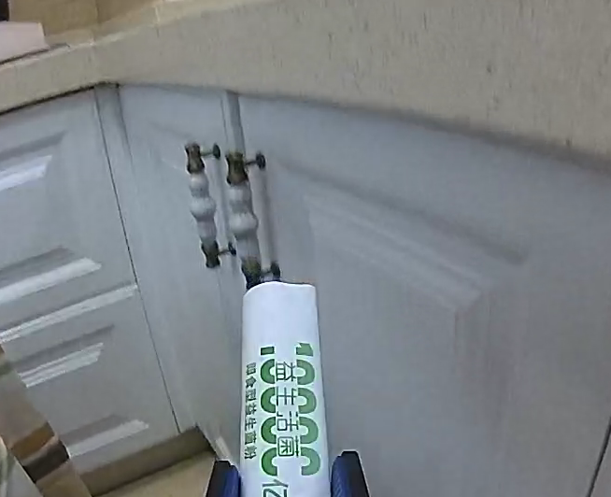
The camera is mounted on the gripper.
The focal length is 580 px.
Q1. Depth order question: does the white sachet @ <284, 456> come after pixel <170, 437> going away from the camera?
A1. no

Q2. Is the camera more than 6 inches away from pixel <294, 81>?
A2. yes

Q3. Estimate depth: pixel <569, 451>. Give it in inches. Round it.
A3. It's roughly 9 inches from the lens.

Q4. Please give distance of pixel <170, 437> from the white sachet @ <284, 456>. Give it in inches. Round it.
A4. Approximately 38 inches.

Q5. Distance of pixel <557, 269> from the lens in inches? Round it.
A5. About 9 inches from the camera.

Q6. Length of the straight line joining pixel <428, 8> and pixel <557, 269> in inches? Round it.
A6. Somewhere around 5 inches.

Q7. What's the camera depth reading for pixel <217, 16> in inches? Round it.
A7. Roughly 14 inches.

